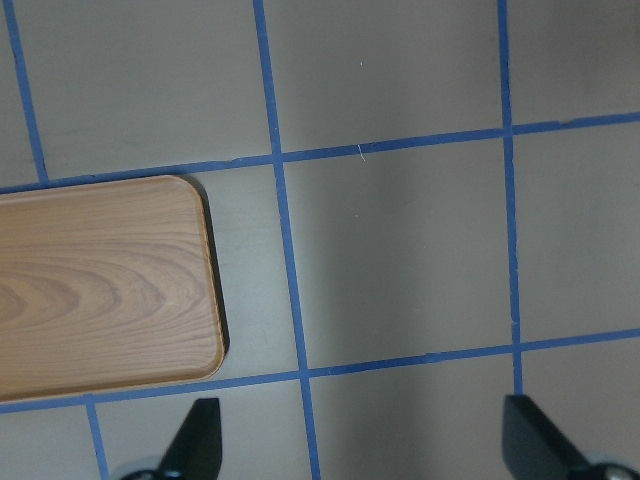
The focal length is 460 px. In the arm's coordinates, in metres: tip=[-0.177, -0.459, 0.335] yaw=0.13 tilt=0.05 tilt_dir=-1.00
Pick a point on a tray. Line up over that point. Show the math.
Tray: pixel (110, 305)
Where the gripper would land: (327, 247)
Error right in the picture: about -0.236 m
Error up in the picture: about -0.059 m
Picture right, in the arm's axes = (cos(yaw), sin(yaw)) = (cos(0.13), sin(0.13)) = (0.992, 0.130)
Picture up, in the arm's axes = (-sin(yaw), cos(yaw)) = (-0.130, 0.992)
Move = error right * picture right + error up * picture up = -0.236 * (0.992, 0.130) + (-0.059) * (-0.130, 0.992) = (-0.226, -0.089) m
Target = tip + move = (-0.177, -0.459) + (-0.226, -0.089) = (-0.403, -0.548) m
Distance to move = sqrt((-0.226)^2 + (-0.089)^2) = 0.243 m
Lined up before moving (within 0.02 m)? 0.243 >= 0.02, so no
